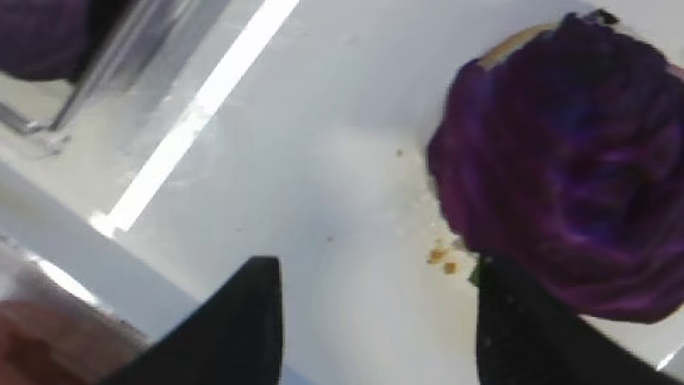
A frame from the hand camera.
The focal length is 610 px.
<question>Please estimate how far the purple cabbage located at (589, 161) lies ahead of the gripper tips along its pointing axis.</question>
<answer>approx. 5.9 centimetres</answer>
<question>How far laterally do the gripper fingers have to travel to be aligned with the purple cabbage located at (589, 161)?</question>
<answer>right by 6.0 centimetres</answer>
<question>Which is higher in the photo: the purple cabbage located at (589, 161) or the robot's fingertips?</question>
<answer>the purple cabbage located at (589, 161)</answer>
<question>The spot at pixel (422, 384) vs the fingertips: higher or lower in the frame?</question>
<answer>lower</answer>
